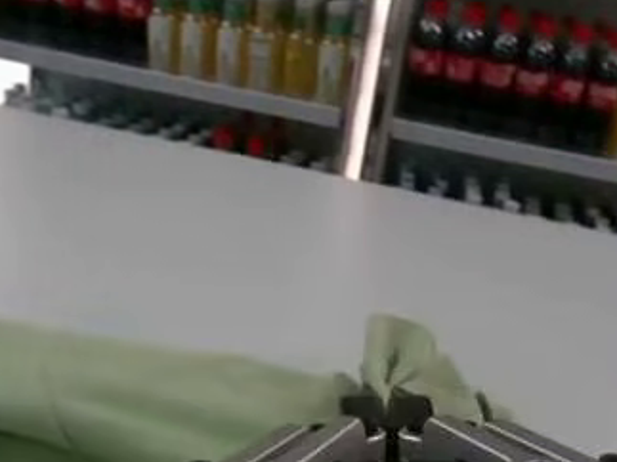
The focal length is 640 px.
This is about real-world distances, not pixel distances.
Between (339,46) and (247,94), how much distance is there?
0.680 feet

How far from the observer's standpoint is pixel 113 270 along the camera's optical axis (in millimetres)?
391

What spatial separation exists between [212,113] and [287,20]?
1.168 feet

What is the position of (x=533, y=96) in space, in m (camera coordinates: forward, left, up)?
(1.213, -0.441, 0.262)

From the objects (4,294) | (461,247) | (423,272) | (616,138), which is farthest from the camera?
(616,138)

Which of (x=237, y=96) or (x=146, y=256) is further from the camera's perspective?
(x=237, y=96)

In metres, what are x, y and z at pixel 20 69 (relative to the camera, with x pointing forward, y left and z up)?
(1.962, 0.833, 0.466)

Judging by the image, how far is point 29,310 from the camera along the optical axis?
1.117ft

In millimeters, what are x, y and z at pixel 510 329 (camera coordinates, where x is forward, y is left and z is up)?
(385, -128, -62)

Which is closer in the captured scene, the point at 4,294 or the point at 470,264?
the point at 4,294

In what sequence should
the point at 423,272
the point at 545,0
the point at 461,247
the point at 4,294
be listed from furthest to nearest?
the point at 545,0
the point at 461,247
the point at 423,272
the point at 4,294

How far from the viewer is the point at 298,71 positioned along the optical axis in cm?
130.7

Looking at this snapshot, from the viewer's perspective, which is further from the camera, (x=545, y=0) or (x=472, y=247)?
(x=545, y=0)

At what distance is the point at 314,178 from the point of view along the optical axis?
0.60 meters

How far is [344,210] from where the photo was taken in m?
0.54

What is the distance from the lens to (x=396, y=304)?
39.5 cm

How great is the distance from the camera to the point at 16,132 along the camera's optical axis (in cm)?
59.9

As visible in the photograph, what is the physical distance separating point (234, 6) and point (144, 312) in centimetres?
106.5

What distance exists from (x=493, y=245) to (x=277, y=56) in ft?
2.98

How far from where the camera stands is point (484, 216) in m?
0.57

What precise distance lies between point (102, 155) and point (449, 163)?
1.06 m

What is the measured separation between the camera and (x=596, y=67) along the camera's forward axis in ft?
3.87

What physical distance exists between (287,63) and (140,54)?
0.32 meters
